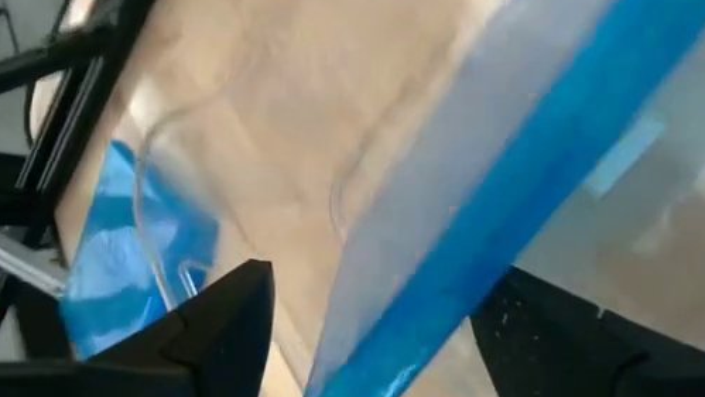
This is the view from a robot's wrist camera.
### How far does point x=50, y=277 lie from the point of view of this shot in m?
0.445

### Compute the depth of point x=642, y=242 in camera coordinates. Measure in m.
0.169

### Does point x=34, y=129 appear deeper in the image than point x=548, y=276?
yes

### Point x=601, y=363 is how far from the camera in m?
0.063

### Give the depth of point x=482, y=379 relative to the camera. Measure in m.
0.197

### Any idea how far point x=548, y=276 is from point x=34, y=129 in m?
0.579

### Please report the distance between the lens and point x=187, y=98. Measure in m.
0.358

